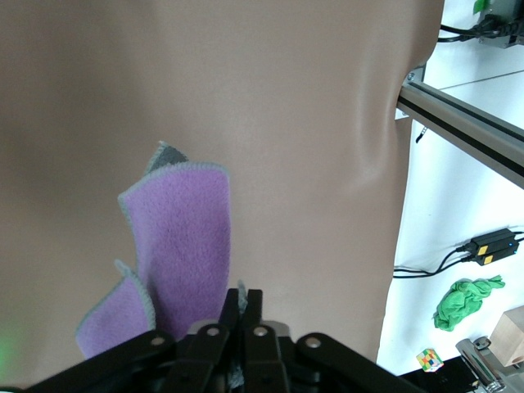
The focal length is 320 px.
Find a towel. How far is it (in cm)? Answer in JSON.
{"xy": [463, 300], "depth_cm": 99.7}
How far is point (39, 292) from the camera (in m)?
0.585
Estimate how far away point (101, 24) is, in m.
0.372
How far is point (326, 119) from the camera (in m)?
0.515
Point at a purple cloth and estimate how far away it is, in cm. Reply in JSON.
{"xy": [175, 209], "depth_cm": 20.5}
